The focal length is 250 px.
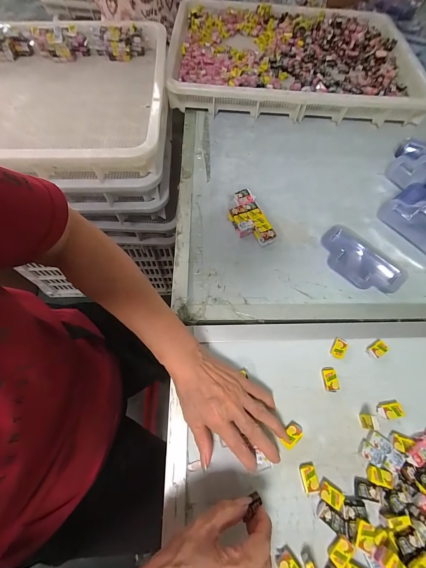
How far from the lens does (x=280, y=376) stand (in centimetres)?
34.6

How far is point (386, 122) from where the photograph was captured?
59.8 centimetres

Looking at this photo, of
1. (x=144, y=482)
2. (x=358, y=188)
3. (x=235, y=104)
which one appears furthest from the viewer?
(x=235, y=104)

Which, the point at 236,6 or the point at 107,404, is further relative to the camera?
the point at 236,6

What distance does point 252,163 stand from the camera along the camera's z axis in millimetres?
534

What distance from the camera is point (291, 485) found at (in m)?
0.297

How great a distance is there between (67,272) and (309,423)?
0.355 m

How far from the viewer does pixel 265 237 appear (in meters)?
0.428

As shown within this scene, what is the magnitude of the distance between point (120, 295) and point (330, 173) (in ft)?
1.587

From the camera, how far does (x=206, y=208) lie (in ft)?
1.579

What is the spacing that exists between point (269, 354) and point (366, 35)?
97.7 cm

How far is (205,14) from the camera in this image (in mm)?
738

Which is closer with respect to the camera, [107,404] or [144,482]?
[107,404]

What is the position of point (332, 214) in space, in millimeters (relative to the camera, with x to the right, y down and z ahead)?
(225, -131, 467)

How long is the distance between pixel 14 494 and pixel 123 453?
0.972 feet

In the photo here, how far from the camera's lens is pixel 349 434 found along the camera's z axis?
31.8 cm

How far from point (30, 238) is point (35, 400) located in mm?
151

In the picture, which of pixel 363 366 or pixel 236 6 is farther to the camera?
pixel 236 6

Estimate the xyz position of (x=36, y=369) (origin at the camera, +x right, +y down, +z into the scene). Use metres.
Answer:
(-0.157, 0.076, 0.231)

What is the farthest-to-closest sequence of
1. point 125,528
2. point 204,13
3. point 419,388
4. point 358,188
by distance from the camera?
point 204,13 > point 358,188 > point 125,528 > point 419,388

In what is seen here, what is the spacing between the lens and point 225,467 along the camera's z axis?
0.304 m

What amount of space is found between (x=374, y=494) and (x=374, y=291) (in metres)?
0.269

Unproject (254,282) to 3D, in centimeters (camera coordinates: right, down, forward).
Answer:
(7.0, -0.2, 41.2)
